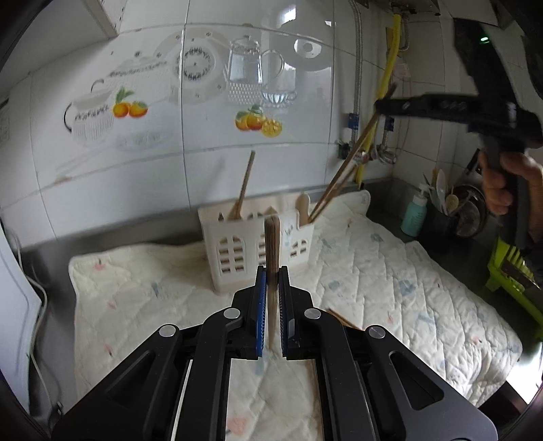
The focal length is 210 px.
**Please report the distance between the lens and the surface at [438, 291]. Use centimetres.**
32.6

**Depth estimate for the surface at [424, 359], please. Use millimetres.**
206

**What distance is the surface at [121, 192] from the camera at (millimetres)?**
309

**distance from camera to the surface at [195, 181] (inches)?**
14.7

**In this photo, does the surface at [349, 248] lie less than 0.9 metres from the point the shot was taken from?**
yes

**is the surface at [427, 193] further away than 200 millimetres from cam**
yes

